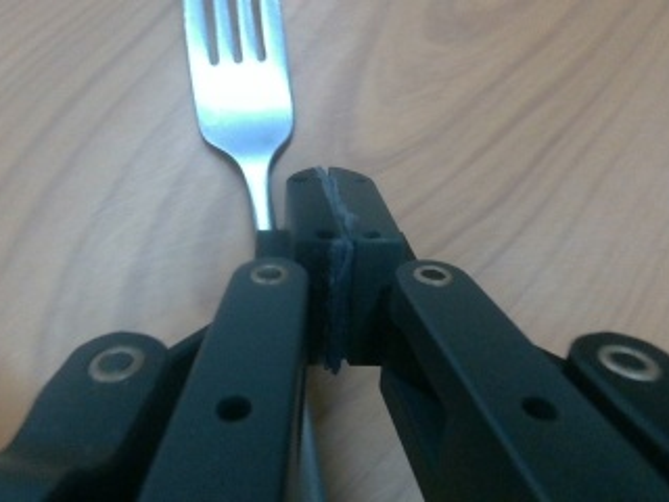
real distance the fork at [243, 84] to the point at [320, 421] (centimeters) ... 8.3
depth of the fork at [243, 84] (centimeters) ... 10.9
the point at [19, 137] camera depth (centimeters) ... 9.9
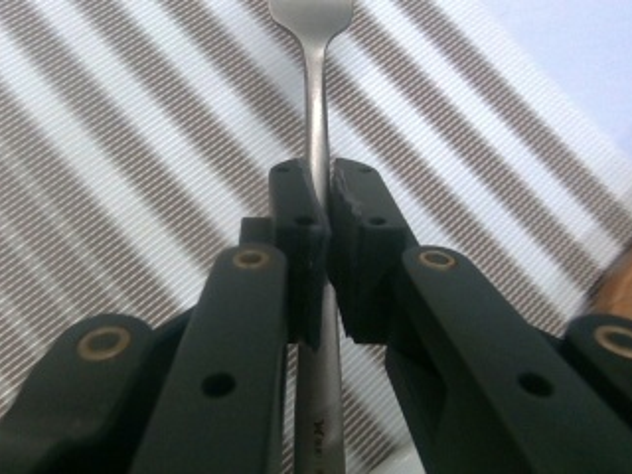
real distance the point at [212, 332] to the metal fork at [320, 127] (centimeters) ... 7.2
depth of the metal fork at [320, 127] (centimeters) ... 11.6
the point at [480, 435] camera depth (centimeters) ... 5.4
